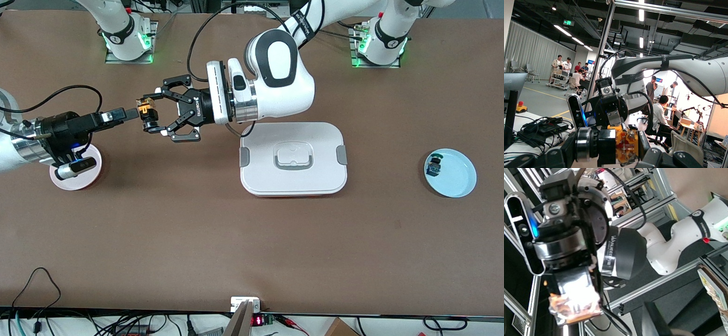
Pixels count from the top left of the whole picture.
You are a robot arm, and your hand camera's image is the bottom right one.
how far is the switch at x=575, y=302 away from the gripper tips 10.3 cm
